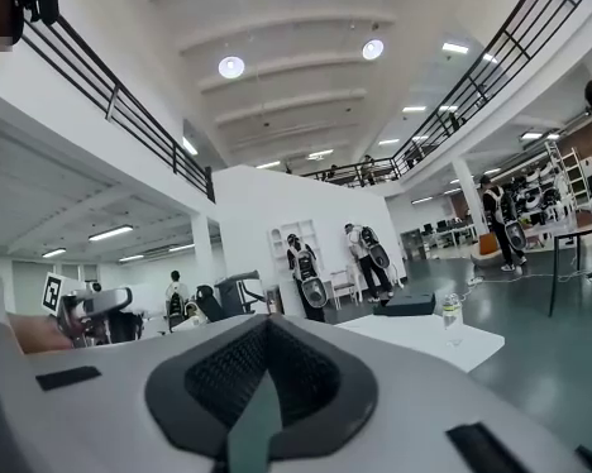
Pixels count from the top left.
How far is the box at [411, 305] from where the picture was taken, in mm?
The depth of the box at [411, 305] is 884mm.
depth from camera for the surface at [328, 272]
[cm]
The surface at [328, 272] is at a depth of 400.1cm.
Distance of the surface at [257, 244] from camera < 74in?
No.
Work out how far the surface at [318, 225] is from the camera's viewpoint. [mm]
Measured from the camera, the surface at [318, 225] is 4120mm away.
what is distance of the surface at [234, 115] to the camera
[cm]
Looking through the camera, the surface at [234, 115] is about 541.3cm away.
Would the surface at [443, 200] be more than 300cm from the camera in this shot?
Yes.
